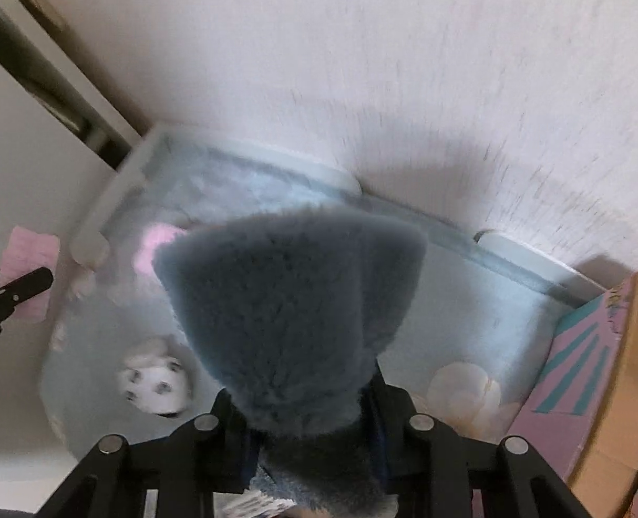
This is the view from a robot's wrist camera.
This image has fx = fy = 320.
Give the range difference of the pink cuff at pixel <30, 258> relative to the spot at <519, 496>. Roughly 15.3 centimetres farther from the camera.
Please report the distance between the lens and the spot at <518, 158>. The camera is 13.6 centimetres from the spot at <518, 158>.
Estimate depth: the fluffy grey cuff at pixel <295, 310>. It's 6.9 centimetres away.
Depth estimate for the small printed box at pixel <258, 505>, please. 15.7 centimetres, roughly.
